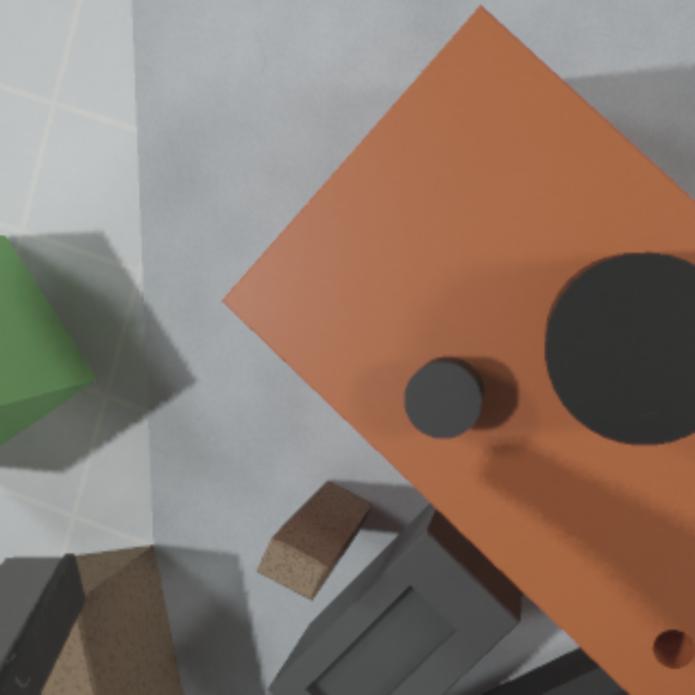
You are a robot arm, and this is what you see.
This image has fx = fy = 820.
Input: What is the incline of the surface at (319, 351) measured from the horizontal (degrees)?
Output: 0
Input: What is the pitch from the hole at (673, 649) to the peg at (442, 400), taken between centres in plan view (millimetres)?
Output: 66
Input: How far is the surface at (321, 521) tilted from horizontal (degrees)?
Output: 90
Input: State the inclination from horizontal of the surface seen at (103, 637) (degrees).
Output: 90
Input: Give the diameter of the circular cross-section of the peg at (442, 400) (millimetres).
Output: 14
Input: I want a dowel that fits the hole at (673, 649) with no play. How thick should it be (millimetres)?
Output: 8
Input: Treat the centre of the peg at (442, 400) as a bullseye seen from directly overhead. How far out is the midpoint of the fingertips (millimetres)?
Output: 13
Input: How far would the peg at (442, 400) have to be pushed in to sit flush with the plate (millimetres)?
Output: 9
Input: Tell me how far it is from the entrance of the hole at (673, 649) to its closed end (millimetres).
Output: 11
